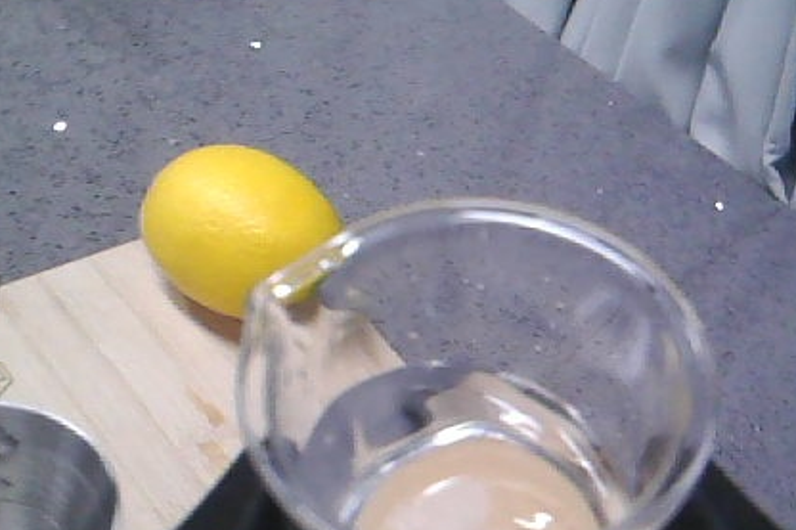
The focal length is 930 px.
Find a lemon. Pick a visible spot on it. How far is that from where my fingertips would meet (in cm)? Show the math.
Where the fingertips would meet: pixel (481, 511), depth ≈ 11.7 cm
Lemon: pixel (232, 211), depth ≈ 34.2 cm
Ahead = object depth − fingertip depth = 34.2 − 11.7 = 22.5 cm
Right of the fingertips ≈ -9.0 cm
Down from the fingertips ≈ -4.9 cm
Straight-line distance = √(ahead² + right² + down²) = √(22.5² + (-9.0)² + (-4.9)²) = 24.7 cm
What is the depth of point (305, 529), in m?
0.09
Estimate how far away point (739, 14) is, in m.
0.59
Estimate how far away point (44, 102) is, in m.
0.47
